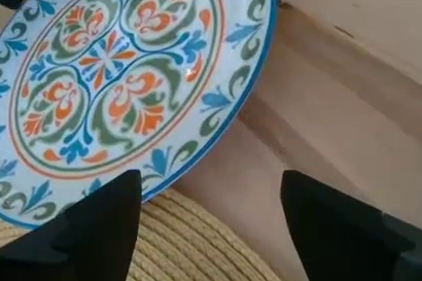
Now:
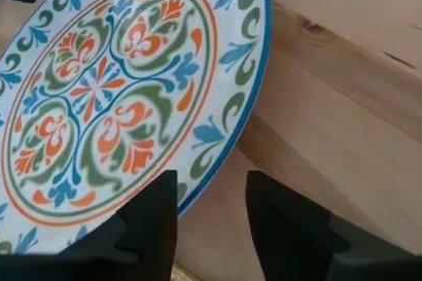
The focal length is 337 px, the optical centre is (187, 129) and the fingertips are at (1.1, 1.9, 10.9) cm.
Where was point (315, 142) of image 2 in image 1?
[307, 117]
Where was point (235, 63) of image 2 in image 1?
[240, 41]
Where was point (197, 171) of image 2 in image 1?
[206, 130]
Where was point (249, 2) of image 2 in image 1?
out of view
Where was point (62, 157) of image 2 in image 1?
[72, 120]
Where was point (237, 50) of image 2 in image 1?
[243, 31]
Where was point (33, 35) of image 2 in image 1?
[40, 6]
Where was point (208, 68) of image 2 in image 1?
[215, 45]
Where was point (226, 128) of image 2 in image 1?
[233, 95]
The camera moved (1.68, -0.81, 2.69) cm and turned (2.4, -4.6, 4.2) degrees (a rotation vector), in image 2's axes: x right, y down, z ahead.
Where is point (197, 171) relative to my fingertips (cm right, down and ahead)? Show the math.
In image 1: (206, 130)
Lens distortion: small
Without the rotation = (206, 130) rotated by (-2.4, 4.6, -4.2) degrees = (234, 142)
Shift in x = 234 - 197 = 37 px
Pixels from centre = 234 - 187 = 47 px
Depth = (focal length * move right - pixels from centre * move ahead) / shift = (337 * 1.68 - 47 * 2.69) / 37 = (566.16 - 126.43) / 37 = 439.73 / 37 = 11.9 cm
Right of the camera = (x - centre x) * depth / focal length = (197 - 187) * 11.9 / 337 = 0.4 cm
Down from the camera = (y - centre y) * depth / focal length = (171 - 129) * 11.9 / 337 = 1.5 cm
From the fingertips = (right, down, depth) - fingertips = (0.4, 1.5, 11.9) - (1.1, 1.9, 10.9) = (-0.7, -0.4, 1.0) cm
Would the fingertips close on that exact spot? maybe
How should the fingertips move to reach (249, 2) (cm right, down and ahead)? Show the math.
In image 1: out of view, so can't triangulate
Estimated depth ~ 13.2 cm
Right of the camera = (x - centre x) * depth / focal length = (249 - 187) * 13.2 / 337 = 2.4 cm
Down from the camera = (y - centre y) * depth / focal length = (2 - 129) * 13.2 / 337 = -5.0 cm
From the fingertips = (right, down, depth) - fingertips = (2.4, -5.0, 13.2) - (1.1, 1.9, 10.9) = (1.3, -6.9, 2.3) cm
Would the fingertips close on that exact spot? no
